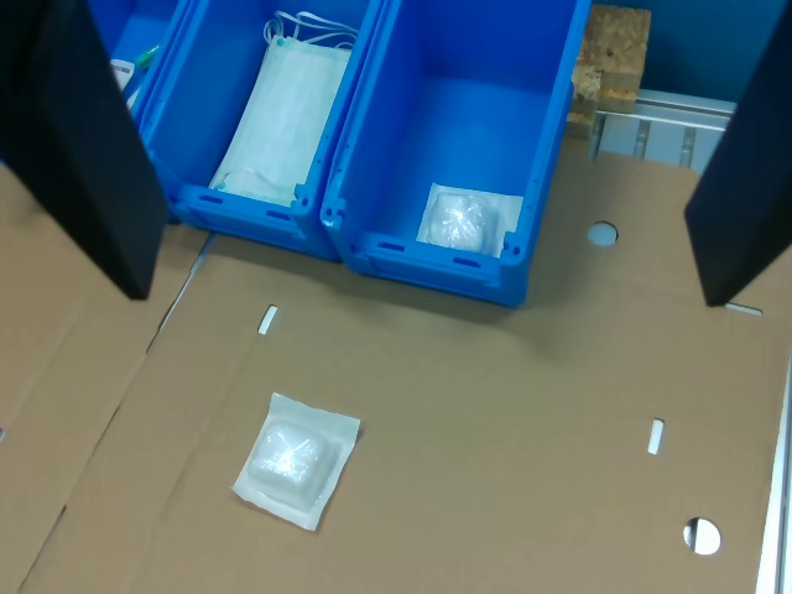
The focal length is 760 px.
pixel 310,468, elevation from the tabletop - 0.026 m
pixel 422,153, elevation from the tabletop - 0.023 m
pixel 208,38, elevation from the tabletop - 0.117 m
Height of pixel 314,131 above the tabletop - 0.038 m
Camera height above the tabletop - 0.551 m
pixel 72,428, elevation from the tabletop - 0.000 m
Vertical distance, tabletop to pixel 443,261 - 0.060 m
